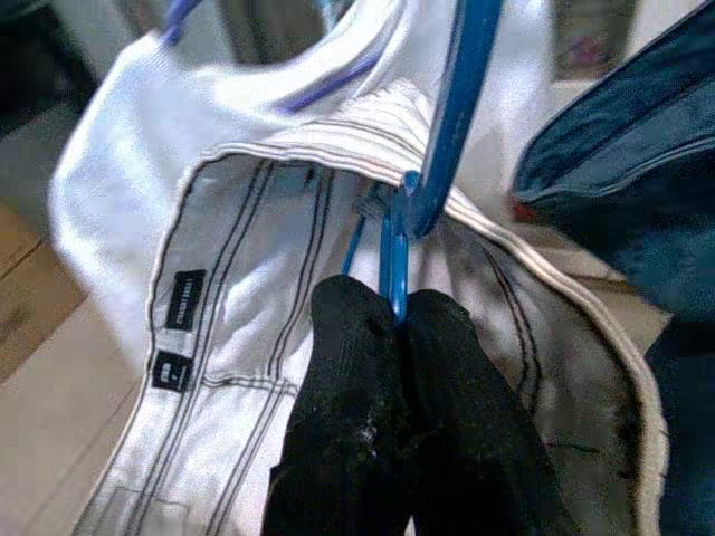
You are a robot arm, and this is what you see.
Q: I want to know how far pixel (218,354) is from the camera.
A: 16.6 cm
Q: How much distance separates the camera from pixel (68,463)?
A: 92.3 cm
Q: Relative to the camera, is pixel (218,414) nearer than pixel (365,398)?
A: no
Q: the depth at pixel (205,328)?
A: 16.1 cm
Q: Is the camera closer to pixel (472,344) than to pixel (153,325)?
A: yes
